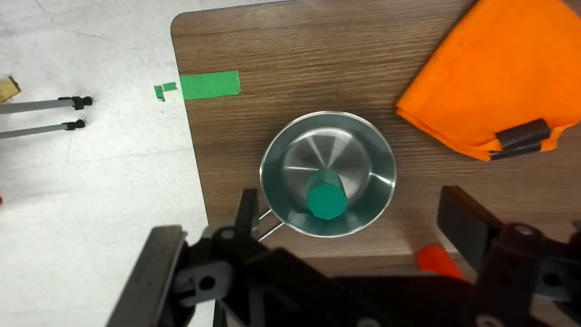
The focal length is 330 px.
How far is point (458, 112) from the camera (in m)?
0.31
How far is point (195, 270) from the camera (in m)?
0.11
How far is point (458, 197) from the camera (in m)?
0.14
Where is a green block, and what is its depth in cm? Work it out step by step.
Location: (327, 198)
Edge pixels: (318, 170), (332, 218)
Size in the image = √((332 - 318)² + (218 - 170)²) = 50 px
Real size ≈ 5.2 cm
Depth = focal length · real size / size in the image = 330 · 5.2 / 50 = 34.3 cm
